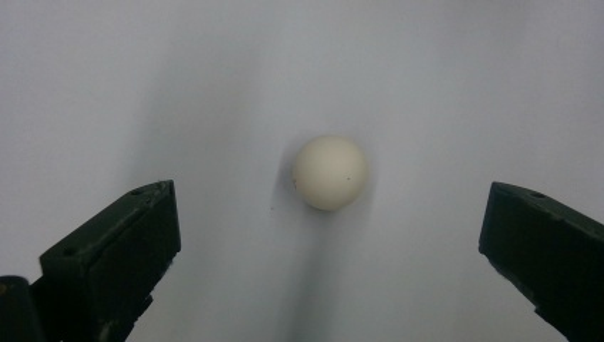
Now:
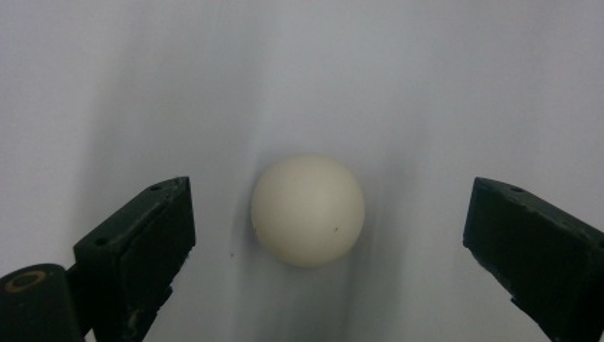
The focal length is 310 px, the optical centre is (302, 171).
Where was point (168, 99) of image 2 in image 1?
[232, 98]
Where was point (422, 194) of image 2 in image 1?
[410, 174]
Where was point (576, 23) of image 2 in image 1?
[523, 62]
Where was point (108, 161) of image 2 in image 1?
[186, 140]
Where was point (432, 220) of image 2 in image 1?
[416, 193]
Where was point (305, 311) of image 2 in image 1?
[321, 254]
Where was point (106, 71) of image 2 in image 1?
[189, 78]
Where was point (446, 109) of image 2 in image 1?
[430, 115]
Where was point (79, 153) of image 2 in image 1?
[165, 133]
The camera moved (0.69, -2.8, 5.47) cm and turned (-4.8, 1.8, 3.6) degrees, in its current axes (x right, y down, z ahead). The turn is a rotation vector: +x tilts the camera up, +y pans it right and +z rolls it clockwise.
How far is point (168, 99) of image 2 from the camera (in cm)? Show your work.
Same point in image 1: (232, 98)
Lens distortion: small
With the camera's turn undone = (232, 98) rotated by (4.8, -1.8, -3.6) degrees = (214, 74)
Disparity in x = 214 - 168 = 46 px
Pixels from centre = 214 - 302 = -88 px
Depth = (focal length * move right - pixels from centre * move ahead) / disparity = (310 * 0.69 - (-88) * 5.47) / 46 = (213.9 - (-481.36)) / 46 = 695.26 / 46 = 15.1 cm
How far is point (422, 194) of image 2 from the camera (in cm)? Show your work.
Same point in image 1: (410, 174)
Lens distortion: small
With the camera's turn undone = (410, 174) rotated by (4.8, -1.8, -3.6) degrees = (399, 142)
Disparity in y = 142 - 194 = -52 px
Pixels from centre = 142 - 171 = -29 px
Depth = (focal length * move down - pixels from centre * move ahead) / disparity = (310 * (-2.8) - (-29) * 5.47) / (-52) = (-868 - (-158.63)) / (-52) = -709.37 / (-52) = 13.6 cm
